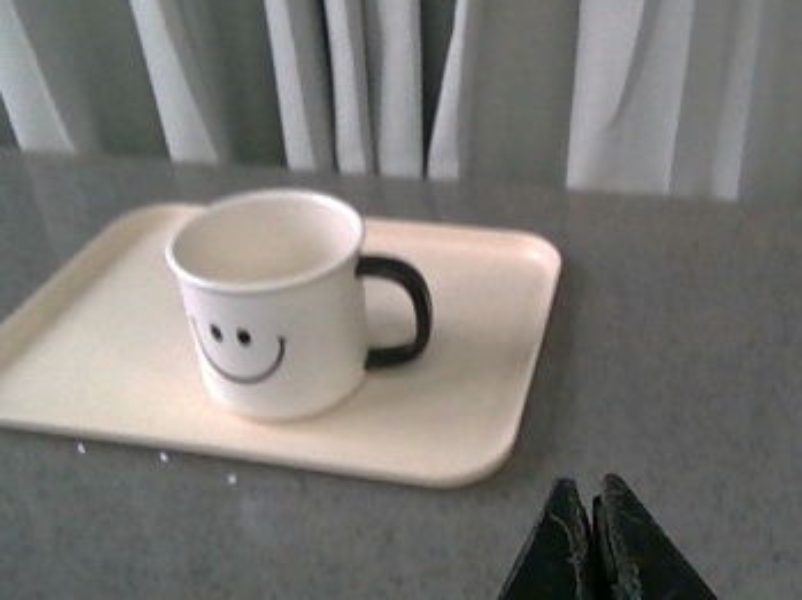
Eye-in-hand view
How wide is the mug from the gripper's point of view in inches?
4.3

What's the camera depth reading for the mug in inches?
16.3

